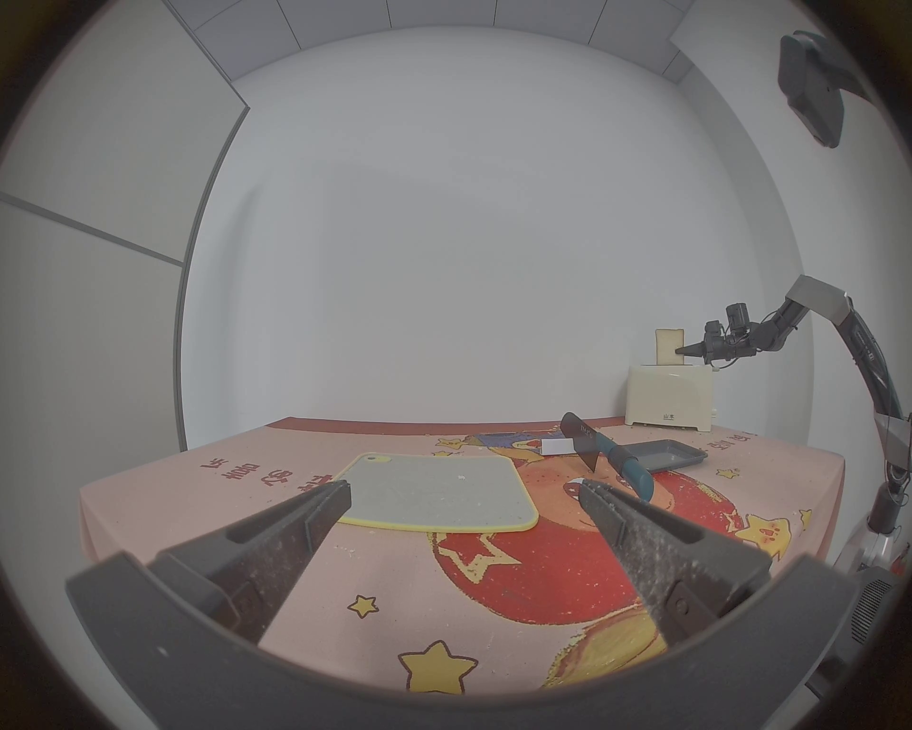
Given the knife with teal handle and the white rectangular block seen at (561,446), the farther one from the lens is the white rectangular block.
